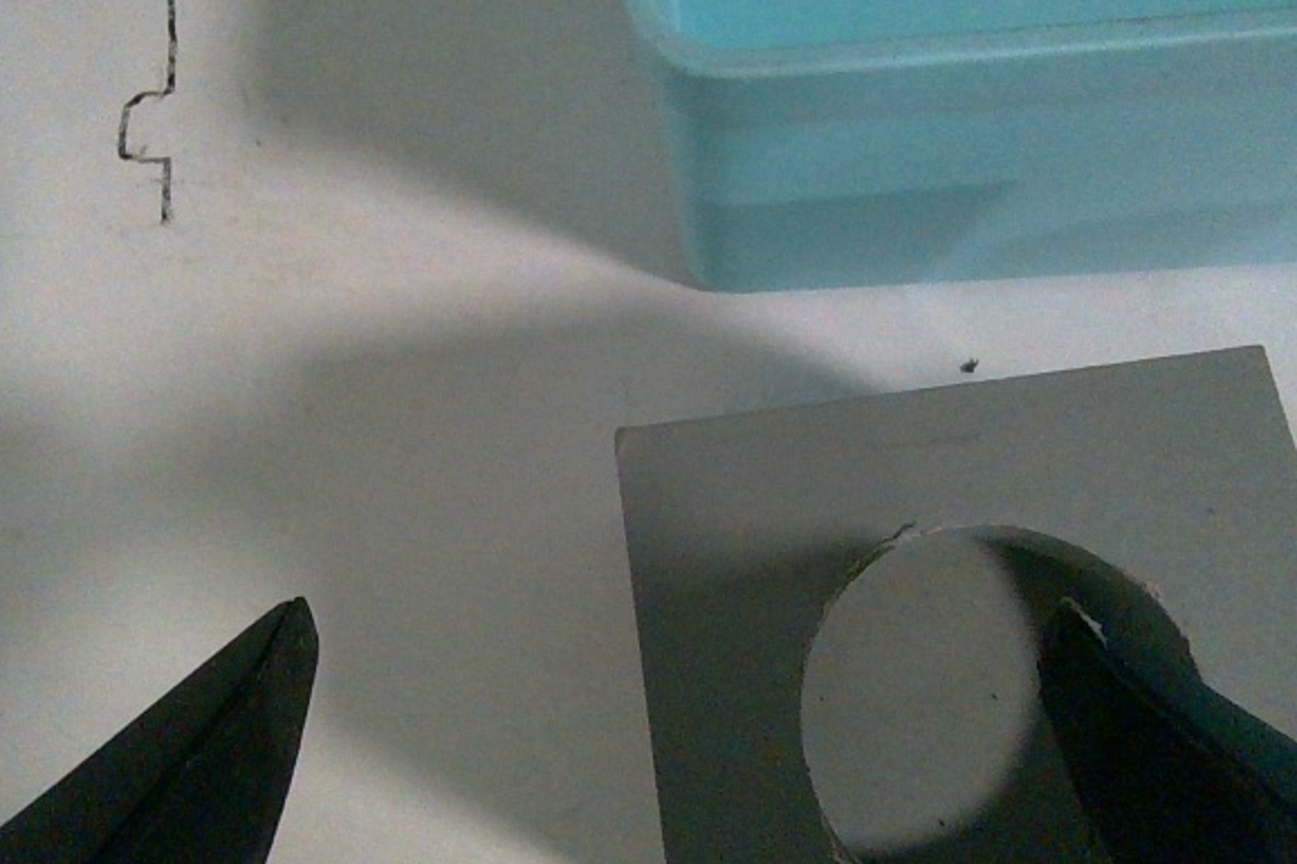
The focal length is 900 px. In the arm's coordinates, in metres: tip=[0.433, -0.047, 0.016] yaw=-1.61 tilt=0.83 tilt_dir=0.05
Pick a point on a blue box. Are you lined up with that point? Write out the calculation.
Blue box: at (930, 72)
Going straight down, the gripper lands at: (656, 622)
Offset right in the picture ~ 0.034 m
Offset up in the picture ~ 0.065 m
Picture right, in the arm's axes = (cos(yaw), sin(yaw)) = (cos(-1.61), sin(-1.61)) = (-0.039, -0.999)
Picture up, in the arm's axes = (-sin(yaw), cos(yaw)) = (0.999, -0.039)
Move = offset right * picture right + offset up * picture up = 0.034 * (-0.039, -0.999) + 0.065 * (0.999, -0.039) = (0.064, -0.037) m
Goal = tip + move = (0.433, -0.047) + (0.064, -0.037) = (0.497, -0.084) m
Length of the move = sqrt(0.064**2 + (-0.037)**2) = 0.074 m
Lined up (within 0.02 m)? 0.074 >= 0.02, so no
